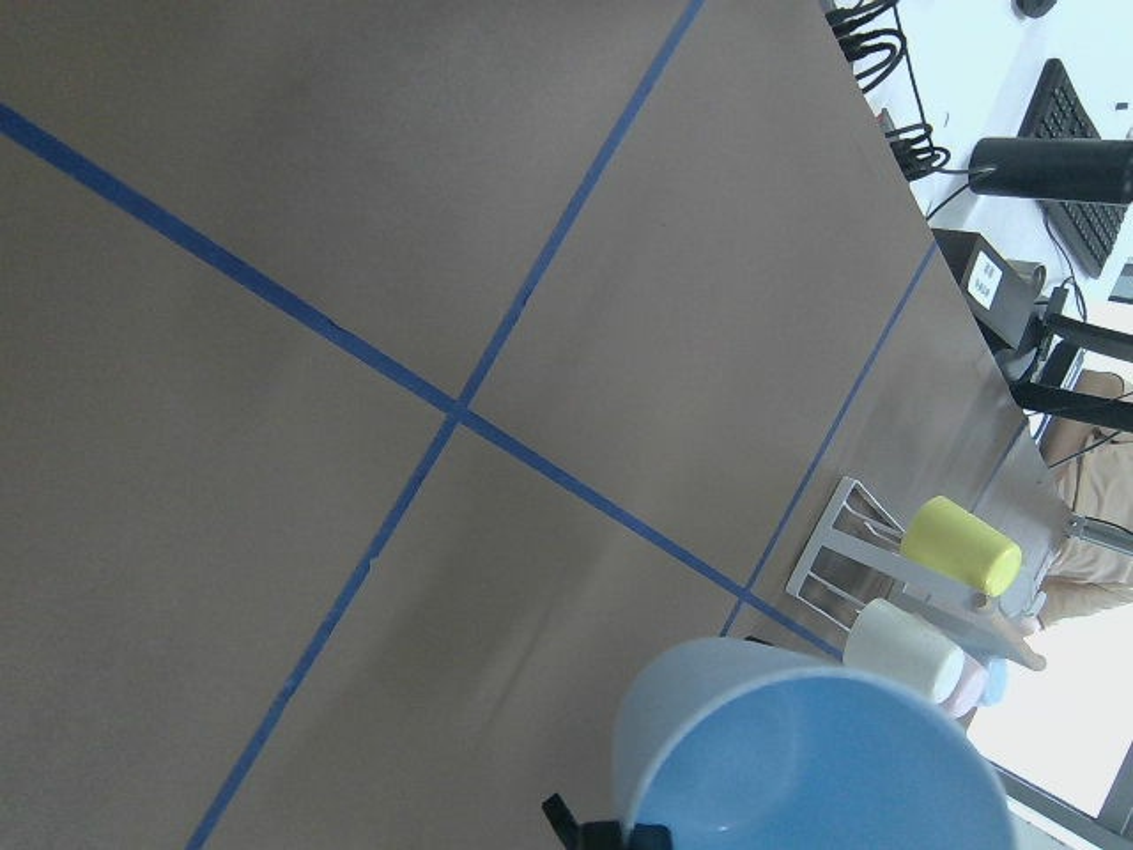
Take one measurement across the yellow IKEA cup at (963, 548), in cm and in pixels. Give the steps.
Real span ≈ 5.9 cm
Endpoints: (951, 575), (978, 520)
Span in pixels = √((978 − 951)² + (575 − 520)²) = 61 px
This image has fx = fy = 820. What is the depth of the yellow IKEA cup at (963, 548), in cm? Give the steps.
Depth = focal length × real span ÷ span in pixels = 820 × 5.9 ÷ 61 = 79.3 cm
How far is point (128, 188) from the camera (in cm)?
35.4
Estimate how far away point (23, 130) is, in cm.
32.4
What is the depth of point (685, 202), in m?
0.575
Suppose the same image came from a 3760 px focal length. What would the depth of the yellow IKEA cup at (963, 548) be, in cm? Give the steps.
Depth = focal length × real span ÷ span in pixels = 3760 × 5.9 ÷ 61 = 363.7 cm
